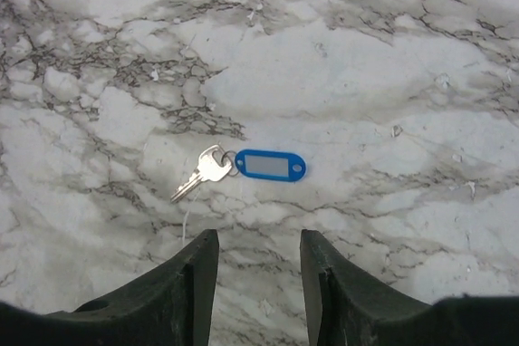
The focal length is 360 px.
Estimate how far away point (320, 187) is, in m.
0.24
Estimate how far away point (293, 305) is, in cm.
23.2
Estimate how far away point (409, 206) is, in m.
0.23
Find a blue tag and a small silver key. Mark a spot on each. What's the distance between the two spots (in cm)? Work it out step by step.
Blue tag: pixel (260, 164), depth ≈ 24.3 cm
Small silver key: pixel (207, 170), depth ≈ 25.5 cm
Difference across the image ≈ 3.8 cm
Depth difference = 25.5 − 24.3 = 1.2 cm
Distance = √(difference across the image² + depth difference²) = √(3.8² + 1.2²) = 4.0 cm
